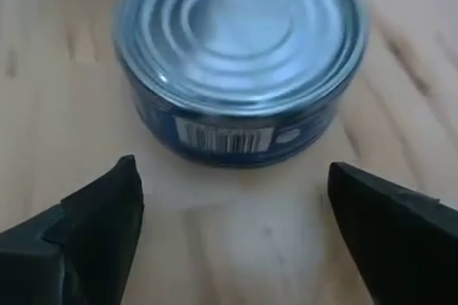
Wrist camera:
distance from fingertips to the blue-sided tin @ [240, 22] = 4.7cm
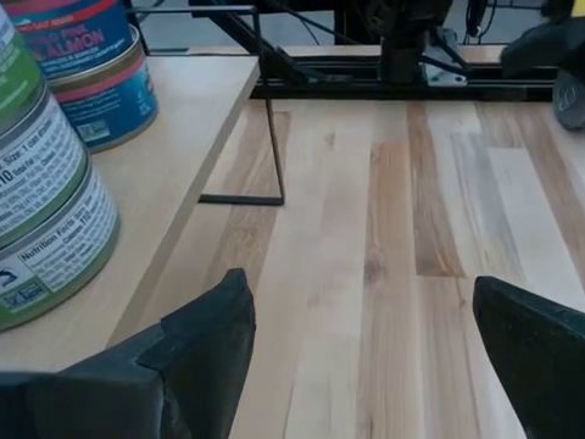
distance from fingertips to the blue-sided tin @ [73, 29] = 18.3cm
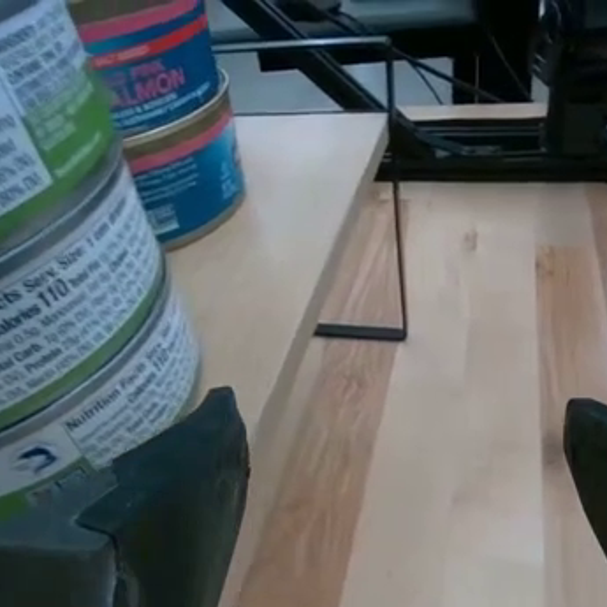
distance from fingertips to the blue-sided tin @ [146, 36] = 13.9cm
